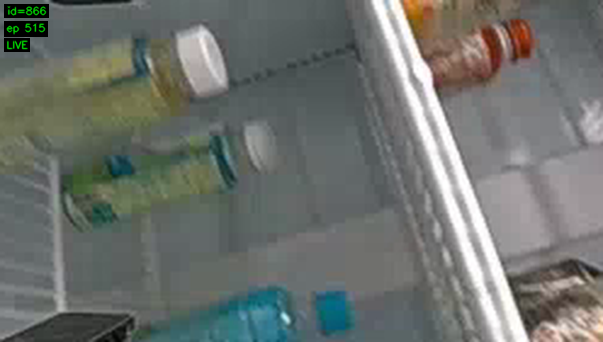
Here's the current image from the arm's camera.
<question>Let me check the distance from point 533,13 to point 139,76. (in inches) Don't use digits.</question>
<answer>Nineteen inches.</answer>
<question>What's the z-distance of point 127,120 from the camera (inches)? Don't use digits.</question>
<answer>Thirteen inches.</answer>
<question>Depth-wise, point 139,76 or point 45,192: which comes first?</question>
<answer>Point 139,76.</answer>
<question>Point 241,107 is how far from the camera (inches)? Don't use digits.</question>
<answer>Twenty-five inches.</answer>
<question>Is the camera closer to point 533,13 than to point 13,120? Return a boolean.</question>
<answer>False</answer>
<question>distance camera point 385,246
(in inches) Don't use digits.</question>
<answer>Twenty-one inches.</answer>
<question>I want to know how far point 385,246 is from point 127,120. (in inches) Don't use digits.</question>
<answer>Twelve inches.</answer>
